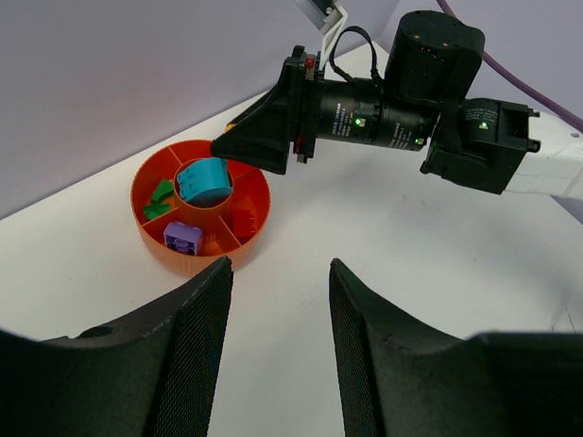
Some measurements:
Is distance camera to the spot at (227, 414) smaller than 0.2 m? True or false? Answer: false
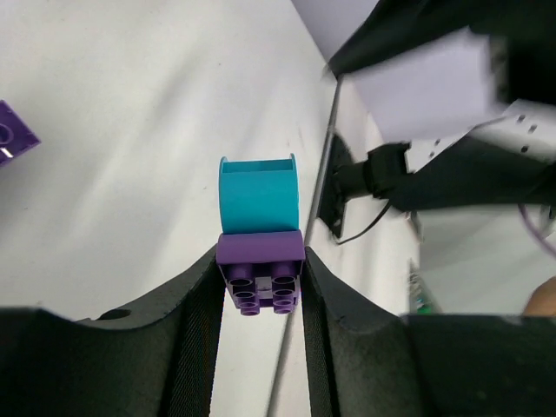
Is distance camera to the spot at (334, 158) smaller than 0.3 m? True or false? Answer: false
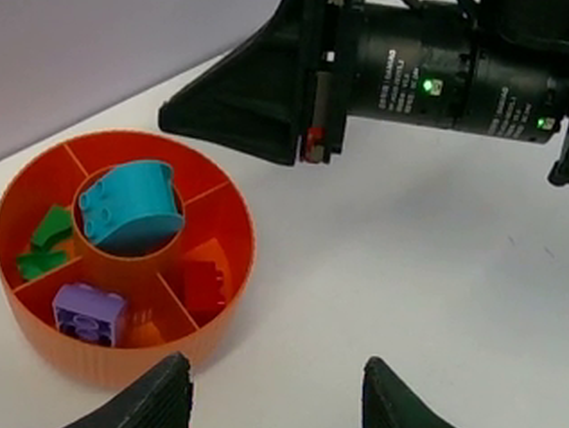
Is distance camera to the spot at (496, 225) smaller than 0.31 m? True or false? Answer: false
